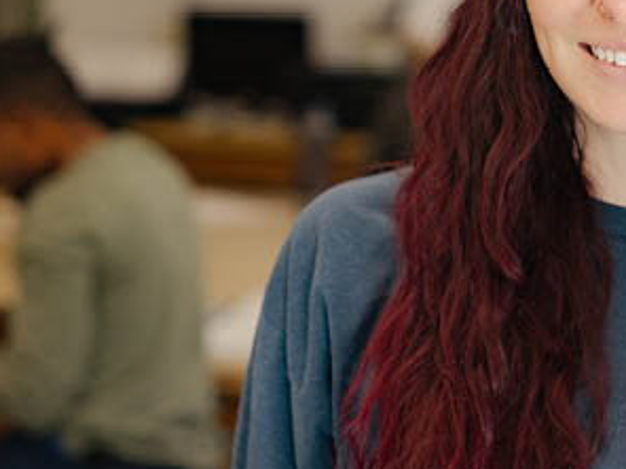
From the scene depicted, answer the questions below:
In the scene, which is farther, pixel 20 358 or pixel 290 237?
pixel 20 358

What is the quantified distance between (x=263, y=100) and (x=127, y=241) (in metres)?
3.98

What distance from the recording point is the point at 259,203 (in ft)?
14.0

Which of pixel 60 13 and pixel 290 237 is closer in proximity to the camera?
pixel 290 237

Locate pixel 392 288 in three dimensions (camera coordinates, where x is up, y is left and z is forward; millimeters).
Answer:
(-43, -63, 1141)

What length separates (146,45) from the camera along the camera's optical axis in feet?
22.5

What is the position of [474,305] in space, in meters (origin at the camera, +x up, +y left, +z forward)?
(-0.05, -0.12, 1.09)

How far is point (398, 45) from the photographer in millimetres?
5958

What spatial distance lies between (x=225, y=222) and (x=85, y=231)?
1.59m

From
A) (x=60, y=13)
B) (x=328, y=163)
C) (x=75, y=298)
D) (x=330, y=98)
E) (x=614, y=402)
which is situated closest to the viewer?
(x=614, y=402)

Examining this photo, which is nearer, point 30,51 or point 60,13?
point 30,51

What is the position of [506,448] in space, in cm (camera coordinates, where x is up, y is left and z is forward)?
(-16, -14, 108)

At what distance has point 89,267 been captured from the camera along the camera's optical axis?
7.77 feet

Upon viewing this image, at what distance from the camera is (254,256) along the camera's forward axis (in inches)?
136

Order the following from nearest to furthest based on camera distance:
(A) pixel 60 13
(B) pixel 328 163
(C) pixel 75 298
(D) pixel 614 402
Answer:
(D) pixel 614 402, (C) pixel 75 298, (B) pixel 328 163, (A) pixel 60 13

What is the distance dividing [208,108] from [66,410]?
409 centimetres

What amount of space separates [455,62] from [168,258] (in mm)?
1373

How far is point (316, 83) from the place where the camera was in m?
5.95

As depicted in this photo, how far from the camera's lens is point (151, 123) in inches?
248

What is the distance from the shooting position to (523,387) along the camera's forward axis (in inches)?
42.3

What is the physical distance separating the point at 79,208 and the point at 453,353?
1.37 m

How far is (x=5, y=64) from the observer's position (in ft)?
8.08

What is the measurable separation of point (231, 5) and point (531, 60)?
5559mm
